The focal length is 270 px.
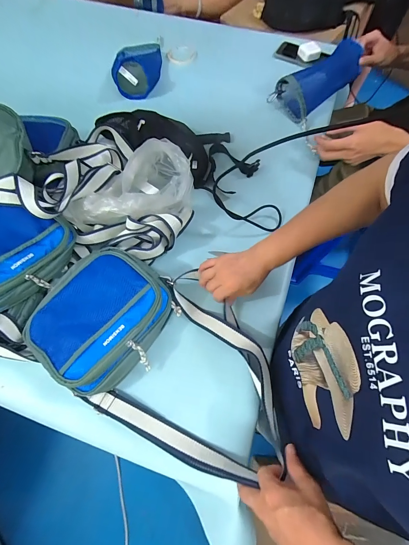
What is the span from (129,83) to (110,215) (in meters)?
0.433

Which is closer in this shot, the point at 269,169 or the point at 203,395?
the point at 203,395

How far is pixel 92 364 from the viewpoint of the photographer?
1.296 ft

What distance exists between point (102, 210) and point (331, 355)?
0.423 metres

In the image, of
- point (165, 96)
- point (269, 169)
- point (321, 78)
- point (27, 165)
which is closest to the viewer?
point (27, 165)

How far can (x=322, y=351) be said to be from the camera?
274 millimetres

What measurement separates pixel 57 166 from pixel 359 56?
78.5 centimetres

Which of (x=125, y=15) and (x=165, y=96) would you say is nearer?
(x=165, y=96)

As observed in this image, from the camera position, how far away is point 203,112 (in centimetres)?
76.5

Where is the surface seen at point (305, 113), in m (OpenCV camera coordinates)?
(0.251, -0.397, 0.665)

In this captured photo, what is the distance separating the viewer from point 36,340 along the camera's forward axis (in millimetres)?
412

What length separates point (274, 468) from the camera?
0.347 meters

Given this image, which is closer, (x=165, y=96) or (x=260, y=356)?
(x=260, y=356)

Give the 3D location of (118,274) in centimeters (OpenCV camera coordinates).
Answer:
(-13.8, 0.4, 42.9)

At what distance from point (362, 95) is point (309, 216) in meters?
1.855

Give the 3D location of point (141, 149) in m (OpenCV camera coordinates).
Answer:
(-0.118, -0.232, 0.501)

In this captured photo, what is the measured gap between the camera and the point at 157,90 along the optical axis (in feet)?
2.469

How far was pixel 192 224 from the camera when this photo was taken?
0.580 meters

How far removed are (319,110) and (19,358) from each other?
91.2 cm

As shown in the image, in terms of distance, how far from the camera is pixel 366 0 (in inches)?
41.57

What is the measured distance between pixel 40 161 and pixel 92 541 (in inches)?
50.42

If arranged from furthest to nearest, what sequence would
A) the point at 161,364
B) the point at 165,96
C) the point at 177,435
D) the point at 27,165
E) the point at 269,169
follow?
the point at 165,96
the point at 269,169
the point at 27,165
the point at 161,364
the point at 177,435

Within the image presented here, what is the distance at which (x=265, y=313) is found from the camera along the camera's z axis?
49.4 cm
